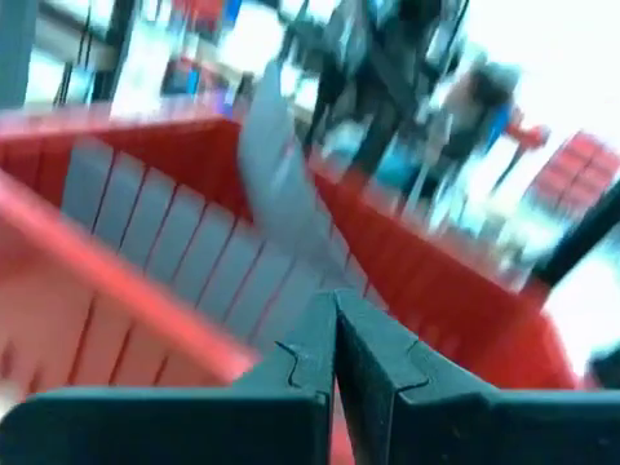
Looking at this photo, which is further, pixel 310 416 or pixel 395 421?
pixel 395 421

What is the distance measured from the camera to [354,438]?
0.083 meters

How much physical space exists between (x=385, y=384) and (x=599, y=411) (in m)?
0.032

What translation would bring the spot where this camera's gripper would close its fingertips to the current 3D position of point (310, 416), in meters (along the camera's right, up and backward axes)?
(-0.007, 0.005, 0.076)

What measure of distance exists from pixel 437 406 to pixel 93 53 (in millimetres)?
1919

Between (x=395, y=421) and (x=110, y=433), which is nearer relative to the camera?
(x=110, y=433)

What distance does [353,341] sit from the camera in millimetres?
80

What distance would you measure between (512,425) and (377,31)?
403 millimetres

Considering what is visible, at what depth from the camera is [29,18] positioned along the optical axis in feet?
3.769

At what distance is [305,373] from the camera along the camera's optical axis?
0.062 metres

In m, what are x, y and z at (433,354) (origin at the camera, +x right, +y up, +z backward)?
(0.020, -0.020, -0.069)

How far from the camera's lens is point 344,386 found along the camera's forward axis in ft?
0.288

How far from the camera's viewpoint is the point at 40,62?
1499 millimetres

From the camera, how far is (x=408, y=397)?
0.184ft

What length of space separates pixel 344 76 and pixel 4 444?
1.324 ft

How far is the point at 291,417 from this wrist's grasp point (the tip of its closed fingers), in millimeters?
76

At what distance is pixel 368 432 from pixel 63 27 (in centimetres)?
195.3

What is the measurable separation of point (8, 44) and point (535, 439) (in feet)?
5.023

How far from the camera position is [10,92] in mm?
1224

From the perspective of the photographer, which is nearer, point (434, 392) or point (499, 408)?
point (499, 408)

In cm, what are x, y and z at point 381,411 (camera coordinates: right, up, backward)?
(1.1, -2.8, -6.5)

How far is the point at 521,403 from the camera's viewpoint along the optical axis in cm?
3.5

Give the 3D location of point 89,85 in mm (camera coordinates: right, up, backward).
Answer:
(-899, 598, -1674)
